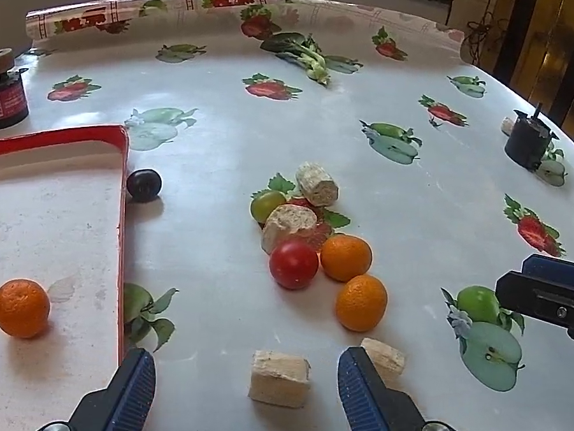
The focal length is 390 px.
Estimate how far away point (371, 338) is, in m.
0.24
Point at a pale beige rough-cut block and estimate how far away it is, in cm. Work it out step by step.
Position in the image: (279, 378)
Endpoints: (250, 374), (310, 385)
Size in pixels = √((310 - 250)² + (385 - 374)²) = 61 px
Physical size ≈ 3.1 cm
Depth = focal length · physical size / size in pixels = 390 · 3.1 / 61 = 19.8 cm
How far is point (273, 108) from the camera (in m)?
0.45
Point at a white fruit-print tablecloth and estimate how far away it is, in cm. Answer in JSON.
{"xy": [425, 231], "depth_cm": 31.6}
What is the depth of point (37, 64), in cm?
53.5
